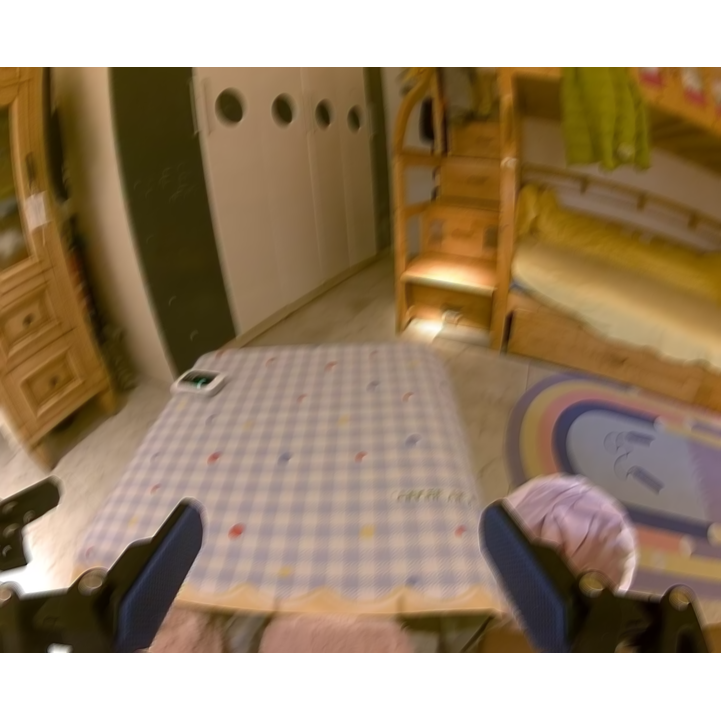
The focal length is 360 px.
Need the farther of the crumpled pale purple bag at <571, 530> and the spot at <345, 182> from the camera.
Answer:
the spot at <345, 182>
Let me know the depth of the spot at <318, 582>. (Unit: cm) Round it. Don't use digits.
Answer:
twenty-eight centimetres
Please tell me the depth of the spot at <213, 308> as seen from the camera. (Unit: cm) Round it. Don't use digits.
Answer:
one hundred forty centimetres
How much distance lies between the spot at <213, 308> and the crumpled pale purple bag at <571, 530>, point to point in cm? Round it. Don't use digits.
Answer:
one hundred forty-three centimetres
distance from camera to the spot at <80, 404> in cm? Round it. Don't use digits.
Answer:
one hundred four centimetres
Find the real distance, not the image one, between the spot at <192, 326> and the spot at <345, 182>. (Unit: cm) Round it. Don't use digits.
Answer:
one hundred thirty-eight centimetres
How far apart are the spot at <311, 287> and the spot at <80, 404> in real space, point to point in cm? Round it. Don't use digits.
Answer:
one hundred thirty-six centimetres
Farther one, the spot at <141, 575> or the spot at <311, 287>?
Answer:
the spot at <311, 287>
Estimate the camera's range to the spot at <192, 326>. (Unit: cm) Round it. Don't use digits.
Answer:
one hundred thirty-three centimetres
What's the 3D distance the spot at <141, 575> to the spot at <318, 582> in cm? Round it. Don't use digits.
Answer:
twenty-six centimetres
